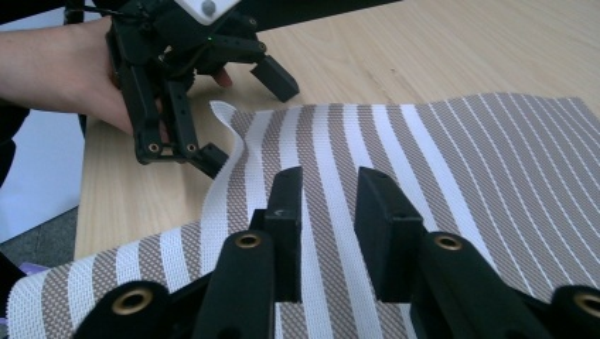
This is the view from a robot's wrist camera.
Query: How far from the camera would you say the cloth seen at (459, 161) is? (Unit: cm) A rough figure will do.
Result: 22 centimetres.
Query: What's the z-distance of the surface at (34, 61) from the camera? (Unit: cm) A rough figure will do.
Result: 19 centimetres.
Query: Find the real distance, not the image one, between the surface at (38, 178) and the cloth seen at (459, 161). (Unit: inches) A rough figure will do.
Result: 47 inches.
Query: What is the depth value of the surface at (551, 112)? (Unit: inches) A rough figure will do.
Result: 10 inches.
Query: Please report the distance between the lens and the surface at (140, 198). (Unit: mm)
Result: 224 millimetres.
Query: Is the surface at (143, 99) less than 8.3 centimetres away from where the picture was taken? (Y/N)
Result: N.
